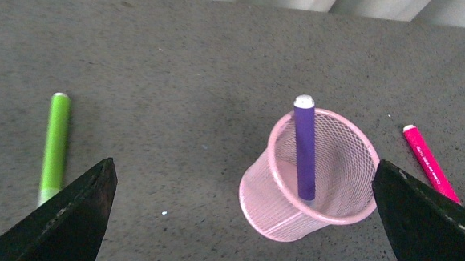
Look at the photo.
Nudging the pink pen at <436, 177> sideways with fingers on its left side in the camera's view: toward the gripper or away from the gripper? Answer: Away from the gripper.
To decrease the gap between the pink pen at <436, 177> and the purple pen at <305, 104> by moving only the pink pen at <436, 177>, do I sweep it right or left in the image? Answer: Left.
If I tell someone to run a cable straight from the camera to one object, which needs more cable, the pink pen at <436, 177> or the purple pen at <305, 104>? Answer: The pink pen.
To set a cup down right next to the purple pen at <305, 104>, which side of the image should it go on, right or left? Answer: Right.
